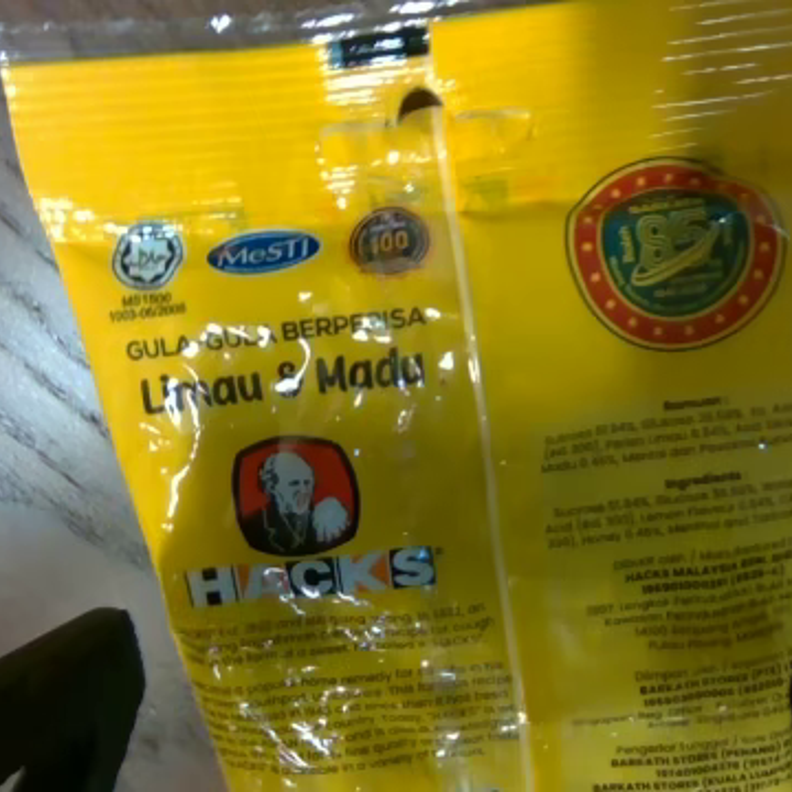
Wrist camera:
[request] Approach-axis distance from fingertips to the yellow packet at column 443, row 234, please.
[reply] About 18 mm.
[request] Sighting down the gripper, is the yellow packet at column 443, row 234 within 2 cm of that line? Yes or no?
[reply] No.
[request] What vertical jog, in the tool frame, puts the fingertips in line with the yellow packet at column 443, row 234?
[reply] Up by 51 mm.
